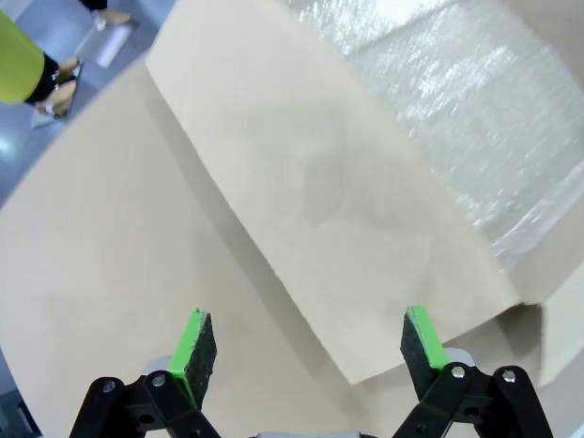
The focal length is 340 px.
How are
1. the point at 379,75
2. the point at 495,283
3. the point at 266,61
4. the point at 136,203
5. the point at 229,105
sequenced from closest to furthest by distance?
the point at 495,283 → the point at 266,61 → the point at 229,105 → the point at 379,75 → the point at 136,203

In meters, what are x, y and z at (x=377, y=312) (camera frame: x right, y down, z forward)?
(0.052, 0.057, 0.198)

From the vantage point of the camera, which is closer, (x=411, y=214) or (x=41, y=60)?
(x=411, y=214)

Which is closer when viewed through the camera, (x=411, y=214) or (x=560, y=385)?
(x=411, y=214)

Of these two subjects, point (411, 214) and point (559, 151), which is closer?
point (411, 214)

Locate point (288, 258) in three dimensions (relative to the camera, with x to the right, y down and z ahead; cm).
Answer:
(-0.2, 2.7, 23.0)

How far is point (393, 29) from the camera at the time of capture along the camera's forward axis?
0.880ft

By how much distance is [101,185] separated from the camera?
12.19 inches

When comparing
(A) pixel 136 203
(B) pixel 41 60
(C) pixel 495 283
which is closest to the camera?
(C) pixel 495 283

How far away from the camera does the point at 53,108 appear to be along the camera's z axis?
1378mm

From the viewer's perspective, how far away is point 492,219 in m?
0.24

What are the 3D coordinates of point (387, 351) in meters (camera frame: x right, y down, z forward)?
(0.060, 0.083, 0.198)

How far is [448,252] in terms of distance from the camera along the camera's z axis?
0.546 ft

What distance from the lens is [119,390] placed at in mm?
85

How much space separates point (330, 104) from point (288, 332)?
0.18 metres

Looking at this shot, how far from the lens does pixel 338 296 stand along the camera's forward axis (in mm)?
212

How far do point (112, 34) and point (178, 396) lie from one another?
6.396 feet

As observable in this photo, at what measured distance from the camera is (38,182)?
327mm

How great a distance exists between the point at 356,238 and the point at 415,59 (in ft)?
0.61

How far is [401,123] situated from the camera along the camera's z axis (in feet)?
0.87

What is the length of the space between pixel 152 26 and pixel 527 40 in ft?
5.61

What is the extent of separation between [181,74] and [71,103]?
164.1 cm

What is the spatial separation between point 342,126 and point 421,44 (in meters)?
0.17
